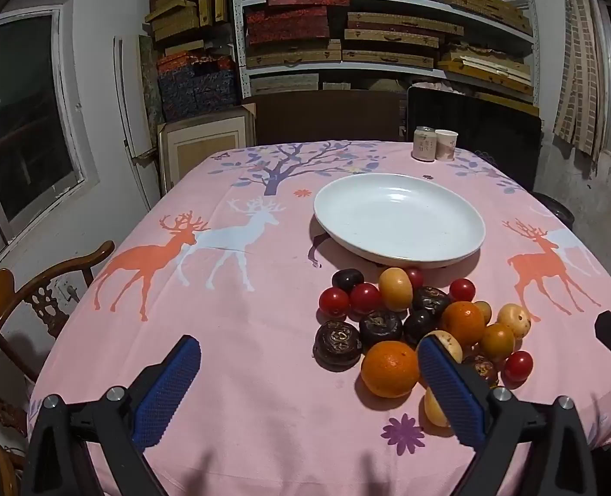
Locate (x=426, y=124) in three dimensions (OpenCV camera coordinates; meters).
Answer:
(0.673, -0.704, 1.274)

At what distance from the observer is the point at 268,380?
20.2 cm

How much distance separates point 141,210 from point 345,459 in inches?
68.47

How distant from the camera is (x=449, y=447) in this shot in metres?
0.135

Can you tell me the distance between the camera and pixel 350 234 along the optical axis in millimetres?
365

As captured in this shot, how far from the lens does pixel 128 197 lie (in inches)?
51.90

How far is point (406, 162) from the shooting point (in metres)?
0.646

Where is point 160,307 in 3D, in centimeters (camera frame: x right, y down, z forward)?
(-16.8, 6.7, 27.0)

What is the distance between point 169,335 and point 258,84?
61.11 inches

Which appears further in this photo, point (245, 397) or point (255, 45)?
point (255, 45)

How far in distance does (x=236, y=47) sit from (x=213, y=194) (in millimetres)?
1303

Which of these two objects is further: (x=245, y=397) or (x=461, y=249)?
(x=461, y=249)

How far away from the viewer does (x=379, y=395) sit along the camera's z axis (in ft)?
0.566

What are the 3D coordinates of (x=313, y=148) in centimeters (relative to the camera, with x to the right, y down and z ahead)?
(2.3, -29.3, 74.9)

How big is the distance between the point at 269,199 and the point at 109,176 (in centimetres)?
125.0

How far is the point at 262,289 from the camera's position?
0.295 metres

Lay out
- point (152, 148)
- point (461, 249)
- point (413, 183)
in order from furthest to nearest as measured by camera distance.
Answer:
point (152, 148)
point (413, 183)
point (461, 249)

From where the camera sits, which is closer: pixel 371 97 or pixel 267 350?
pixel 267 350

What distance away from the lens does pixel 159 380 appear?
0.230 ft

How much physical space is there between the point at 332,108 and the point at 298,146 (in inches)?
30.86

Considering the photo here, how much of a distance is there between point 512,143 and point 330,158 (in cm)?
143.8

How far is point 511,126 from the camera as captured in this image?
3.834ft

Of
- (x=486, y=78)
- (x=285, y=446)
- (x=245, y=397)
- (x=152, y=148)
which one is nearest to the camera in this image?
(x=285, y=446)
